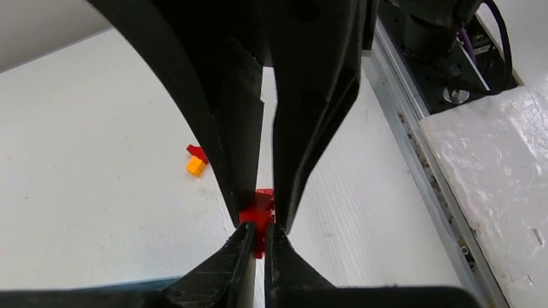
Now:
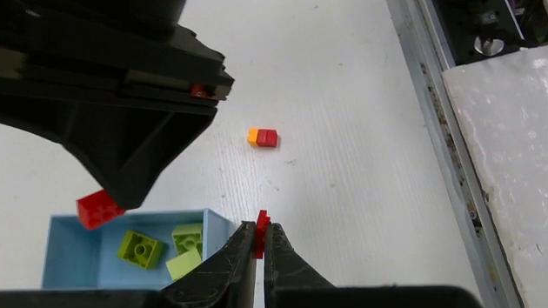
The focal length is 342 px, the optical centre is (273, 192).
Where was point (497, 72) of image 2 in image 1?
[467, 117]
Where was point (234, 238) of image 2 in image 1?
on the gripper
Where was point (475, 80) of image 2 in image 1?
[449, 126]
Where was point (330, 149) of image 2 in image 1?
[325, 200]
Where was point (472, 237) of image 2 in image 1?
[467, 272]
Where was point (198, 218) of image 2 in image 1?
hidden
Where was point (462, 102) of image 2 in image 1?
[440, 146]
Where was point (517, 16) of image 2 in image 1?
[478, 66]
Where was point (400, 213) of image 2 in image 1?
[396, 256]
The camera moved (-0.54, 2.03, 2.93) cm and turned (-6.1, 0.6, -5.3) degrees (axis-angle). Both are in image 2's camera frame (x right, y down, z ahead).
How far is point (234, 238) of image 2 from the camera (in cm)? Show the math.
Match in image 1: it moves with the camera, so can't triangulate
Depth ~ 12.0 cm
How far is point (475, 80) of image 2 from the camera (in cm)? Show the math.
Match in image 1: (449, 126)
Lens distortion: small
Corrected for the turn = (449, 126) rotated by (6.1, -0.6, 5.3) degrees = (456, 105)
Disparity in y = 105 - 80 = 25 px
Pixels from centre = 105 - 192 = -87 px
Depth = (focal length * move down - pixels from centre * move ahead) / disparity = (342 * 2.03 - (-87) * 2.93) / 25 = (694.26 - (-254.91)) / 25 = 949.17 / 25 = 38.0 cm
